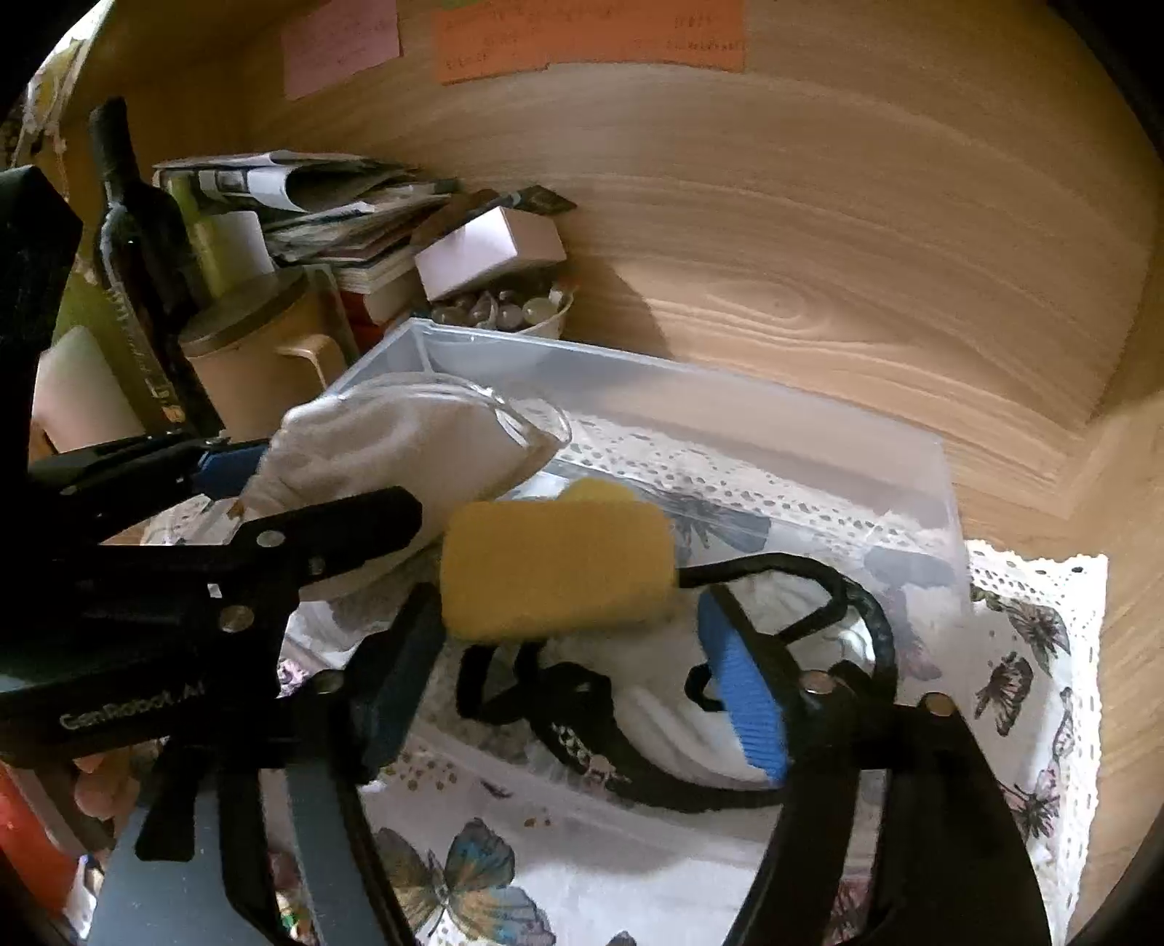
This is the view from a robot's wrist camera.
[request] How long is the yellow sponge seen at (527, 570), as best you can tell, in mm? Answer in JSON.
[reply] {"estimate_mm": 59}
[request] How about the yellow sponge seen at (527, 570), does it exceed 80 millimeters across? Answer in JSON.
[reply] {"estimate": false}
